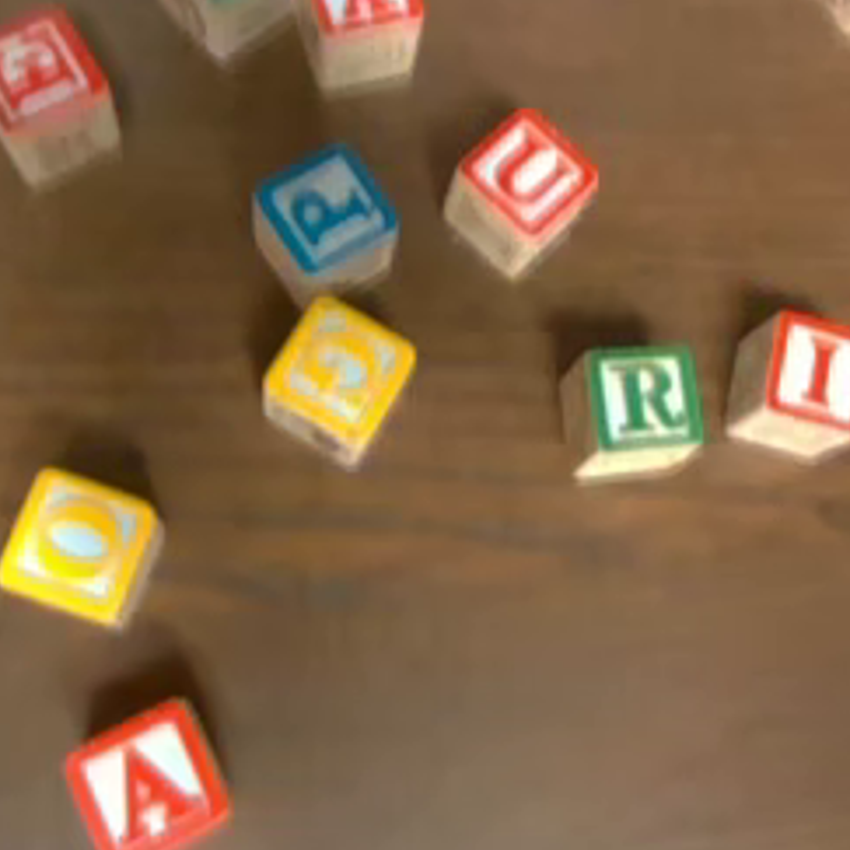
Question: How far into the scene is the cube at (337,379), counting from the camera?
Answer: 29.1 cm

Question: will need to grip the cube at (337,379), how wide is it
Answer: 3.0 cm

